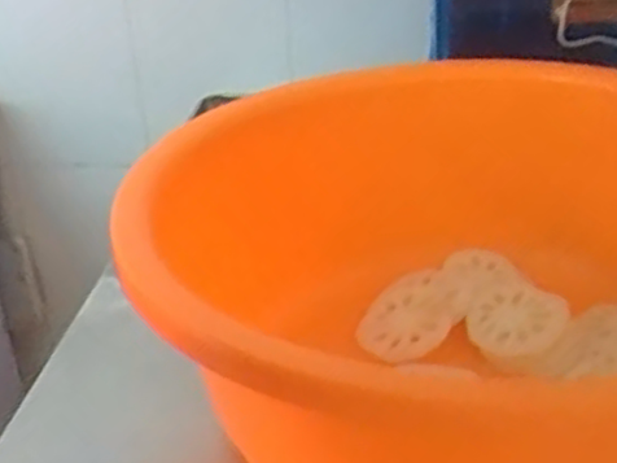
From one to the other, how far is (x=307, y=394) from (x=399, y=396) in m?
0.043

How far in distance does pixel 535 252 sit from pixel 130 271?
45.1 cm

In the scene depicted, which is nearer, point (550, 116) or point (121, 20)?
point (550, 116)

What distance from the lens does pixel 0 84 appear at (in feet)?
3.772

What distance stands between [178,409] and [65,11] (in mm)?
515

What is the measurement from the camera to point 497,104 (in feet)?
2.221

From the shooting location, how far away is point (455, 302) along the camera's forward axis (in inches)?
26.46

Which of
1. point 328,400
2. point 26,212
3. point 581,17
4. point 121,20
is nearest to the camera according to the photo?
point 328,400

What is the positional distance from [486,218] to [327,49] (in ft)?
1.234

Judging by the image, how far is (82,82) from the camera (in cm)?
113.4

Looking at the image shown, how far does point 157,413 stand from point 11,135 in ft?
1.368

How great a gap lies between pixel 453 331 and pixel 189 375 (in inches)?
22.14

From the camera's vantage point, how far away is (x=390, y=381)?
0.352 metres

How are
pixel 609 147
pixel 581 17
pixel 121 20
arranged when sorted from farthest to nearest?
pixel 121 20
pixel 581 17
pixel 609 147

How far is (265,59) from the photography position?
1.094m

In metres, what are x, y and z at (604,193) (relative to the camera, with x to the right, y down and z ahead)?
(0.238, -0.030, 0.705)

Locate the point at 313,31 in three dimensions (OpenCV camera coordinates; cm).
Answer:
(0.6, -24.0, 106.7)

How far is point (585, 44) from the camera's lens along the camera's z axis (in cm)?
76.6

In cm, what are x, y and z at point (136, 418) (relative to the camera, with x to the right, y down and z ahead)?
(-22.1, 24.0, 114.1)

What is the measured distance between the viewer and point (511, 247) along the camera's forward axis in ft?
2.632

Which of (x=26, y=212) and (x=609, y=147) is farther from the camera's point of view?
(x=26, y=212)

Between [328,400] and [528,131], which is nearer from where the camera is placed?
[328,400]

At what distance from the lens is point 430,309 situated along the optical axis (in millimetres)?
652
